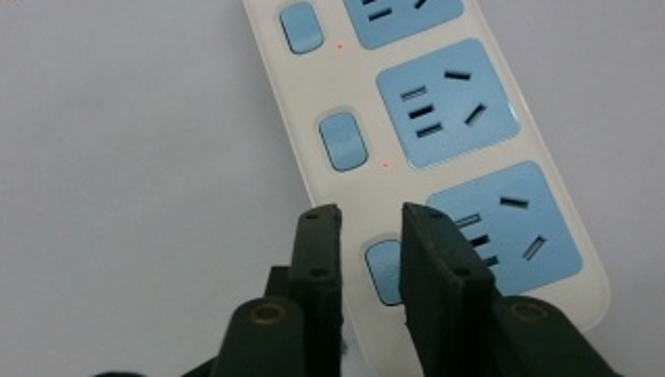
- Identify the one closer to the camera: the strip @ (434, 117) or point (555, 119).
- the strip @ (434, 117)
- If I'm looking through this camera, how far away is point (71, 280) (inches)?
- 6.8 inches
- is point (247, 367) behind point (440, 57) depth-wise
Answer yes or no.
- no
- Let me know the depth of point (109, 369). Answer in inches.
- 6.4 inches
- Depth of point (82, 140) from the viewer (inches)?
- 7.3 inches
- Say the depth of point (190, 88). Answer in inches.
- 7.3 inches
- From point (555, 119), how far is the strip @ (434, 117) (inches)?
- 2.2 inches
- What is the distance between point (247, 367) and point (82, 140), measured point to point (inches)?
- 6.4 inches
